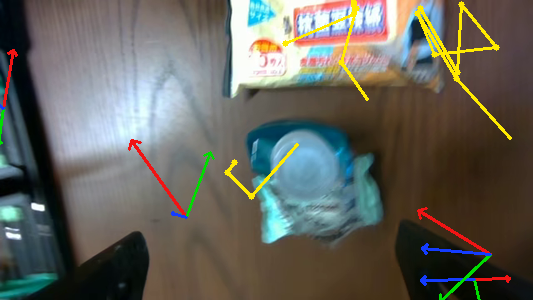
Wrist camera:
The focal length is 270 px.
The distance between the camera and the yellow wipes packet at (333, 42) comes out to 24.1 cm.
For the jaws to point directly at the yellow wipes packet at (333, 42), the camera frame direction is up.
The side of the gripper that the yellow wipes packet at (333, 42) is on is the right.
